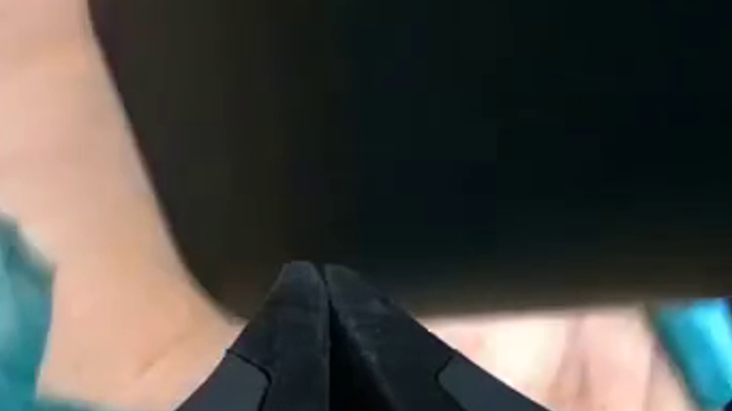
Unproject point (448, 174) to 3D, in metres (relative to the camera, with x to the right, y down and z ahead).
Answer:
(0.018, -0.007, 0.157)

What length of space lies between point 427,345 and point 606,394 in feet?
1.45

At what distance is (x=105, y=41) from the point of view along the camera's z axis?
0.20 metres

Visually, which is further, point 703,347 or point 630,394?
point 703,347

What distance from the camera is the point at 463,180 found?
0.16 meters

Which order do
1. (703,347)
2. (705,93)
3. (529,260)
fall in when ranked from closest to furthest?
(705,93) < (529,260) < (703,347)

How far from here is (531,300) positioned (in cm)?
16.5

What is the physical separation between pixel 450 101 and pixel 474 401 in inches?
3.74

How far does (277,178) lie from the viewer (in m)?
0.18

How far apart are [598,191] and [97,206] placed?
5.02 inches

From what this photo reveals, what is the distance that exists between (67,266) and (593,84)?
0.13 metres

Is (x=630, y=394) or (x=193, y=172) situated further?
(x=630, y=394)

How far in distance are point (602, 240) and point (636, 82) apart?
0.107 ft

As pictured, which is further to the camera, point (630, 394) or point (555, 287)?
point (630, 394)

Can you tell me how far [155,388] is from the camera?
186 mm

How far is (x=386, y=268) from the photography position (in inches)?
6.83

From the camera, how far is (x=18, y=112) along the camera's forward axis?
6.80 inches

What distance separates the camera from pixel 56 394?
161mm

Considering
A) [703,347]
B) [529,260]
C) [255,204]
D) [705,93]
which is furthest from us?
[703,347]

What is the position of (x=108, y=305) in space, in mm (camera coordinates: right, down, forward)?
(-70, 27, 181)

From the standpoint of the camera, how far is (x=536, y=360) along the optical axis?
1.330 ft

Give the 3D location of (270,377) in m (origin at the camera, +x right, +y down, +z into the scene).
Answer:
(-0.009, 0.017, 0.068)

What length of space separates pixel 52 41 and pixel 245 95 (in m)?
0.06
